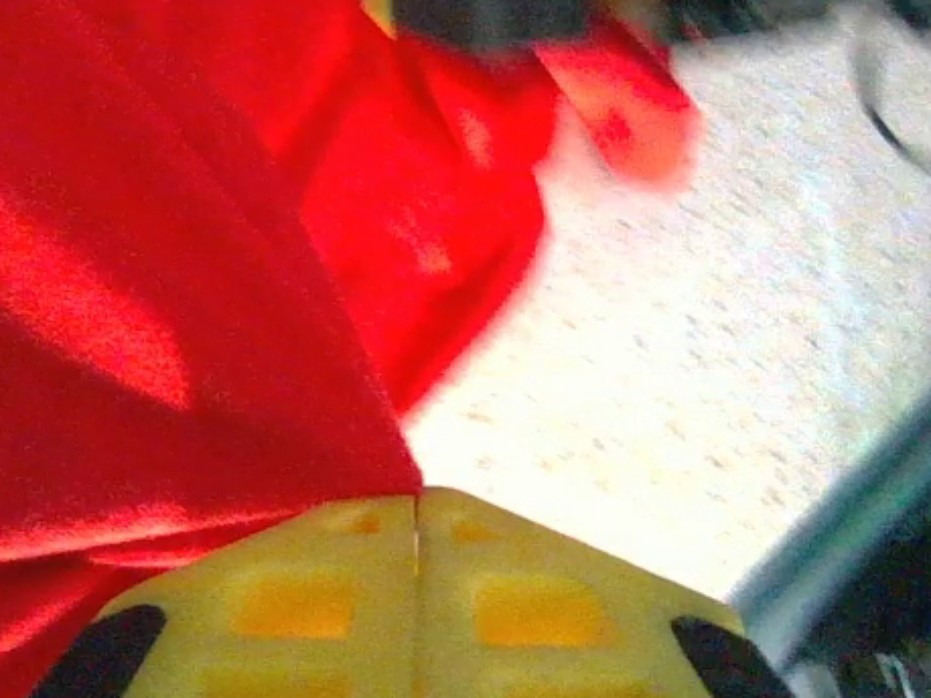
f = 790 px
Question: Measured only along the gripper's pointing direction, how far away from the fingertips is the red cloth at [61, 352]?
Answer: roughly 70 mm

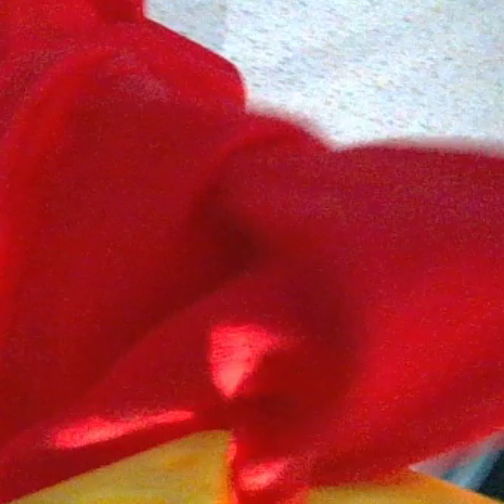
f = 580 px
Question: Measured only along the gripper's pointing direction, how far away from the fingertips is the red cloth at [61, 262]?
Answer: roughly 46 mm

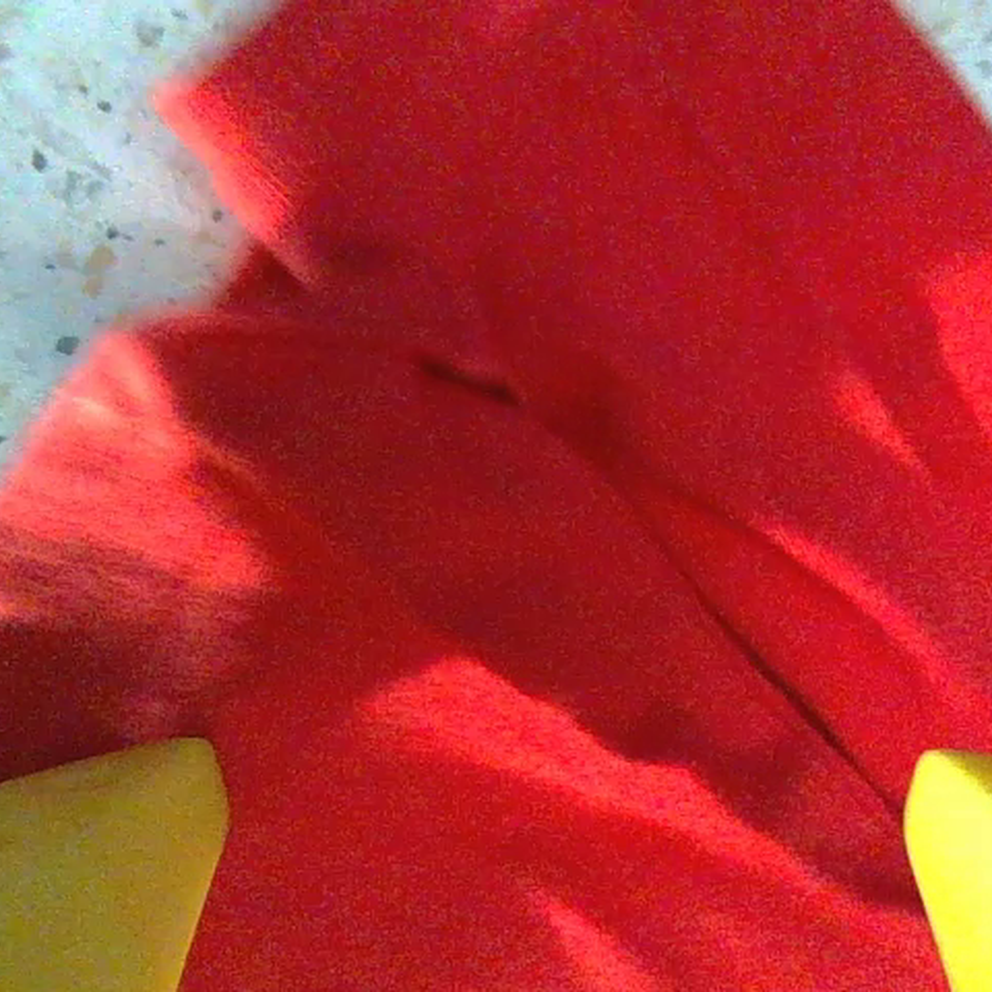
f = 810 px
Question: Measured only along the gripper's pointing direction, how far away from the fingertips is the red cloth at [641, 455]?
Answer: roughly 42 mm

